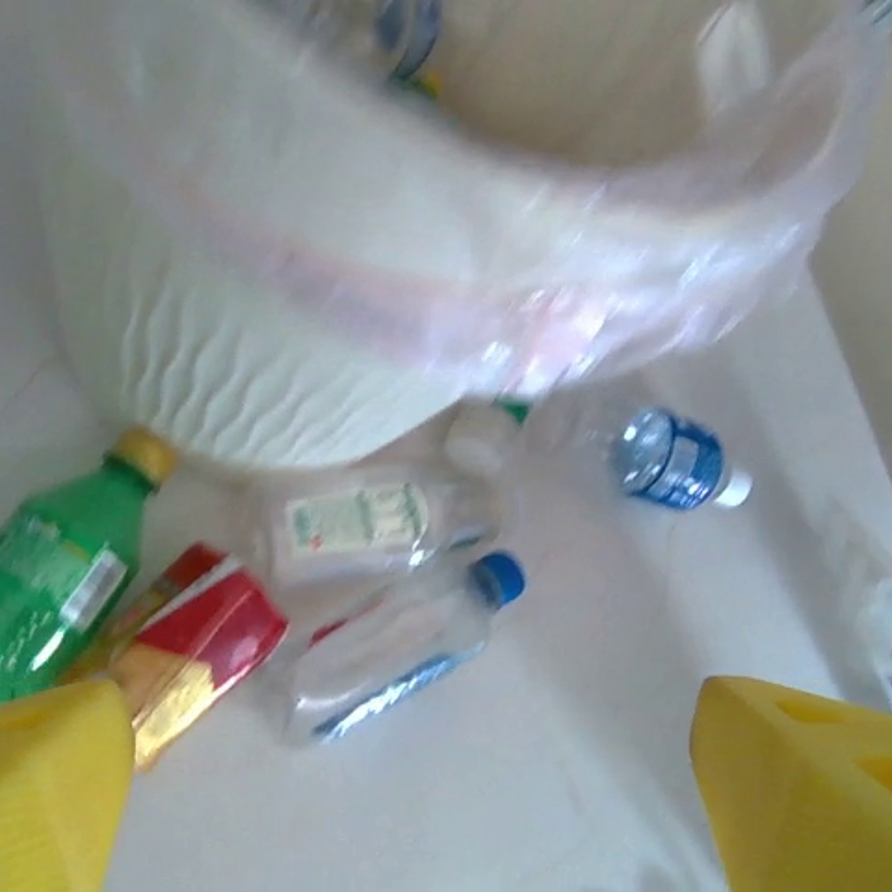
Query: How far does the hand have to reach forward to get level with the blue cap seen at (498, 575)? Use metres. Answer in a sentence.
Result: To be level with the blue cap seen at (498, 575), the gripper must still advance 0.273 metres.
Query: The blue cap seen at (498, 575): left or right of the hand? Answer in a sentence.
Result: Horizontally, the blue cap seen at (498, 575) is offset from the gripper to the right.
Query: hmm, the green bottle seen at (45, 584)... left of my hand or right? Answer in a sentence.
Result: In the photo, the green bottle seen at (45, 584) is found to the left of the gripper.
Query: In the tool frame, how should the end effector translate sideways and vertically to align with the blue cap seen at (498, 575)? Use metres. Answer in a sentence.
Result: To center the blue cap seen at (498, 575) on the tool axis, the gripper moves 0.053 metres to the right and 0.174 metres down.
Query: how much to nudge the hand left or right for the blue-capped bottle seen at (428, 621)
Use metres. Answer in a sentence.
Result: To be in line with the blue-capped bottle seen at (428, 621), the fingertips should slide 0.012 metres to the right.
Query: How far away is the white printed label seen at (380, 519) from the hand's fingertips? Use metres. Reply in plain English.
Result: Distance from the fingertips to the white printed label seen at (380, 519): 0.282 metres.
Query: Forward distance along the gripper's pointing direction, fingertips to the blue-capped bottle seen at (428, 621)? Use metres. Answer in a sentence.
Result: Moving straight along its axis, the tool tip reaches the level of the blue-capped bottle seen at (428, 621) after 0.234 metres.
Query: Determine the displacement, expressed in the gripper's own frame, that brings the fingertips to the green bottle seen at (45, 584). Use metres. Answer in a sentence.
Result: Measured from the fingertips in the gripper's frame, the green bottle seen at (45, 584) lies 0.149 metres to the left, 0.111 metres down and 0.176 metres forward.
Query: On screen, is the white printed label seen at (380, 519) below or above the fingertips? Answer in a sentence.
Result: In the image, the white printed label seen at (380, 519) is above the fingertips.
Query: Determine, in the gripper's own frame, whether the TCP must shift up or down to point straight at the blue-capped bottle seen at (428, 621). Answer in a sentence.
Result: In the gripper frame, pointing straight at the blue-capped bottle seen at (428, 621) requires the gripper to move down.
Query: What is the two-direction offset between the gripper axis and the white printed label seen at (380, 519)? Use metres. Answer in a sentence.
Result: To center the white printed label seen at (380, 519) on the tool axis, the gripper moves 0.013 metres to the left and 0.125 metres down.
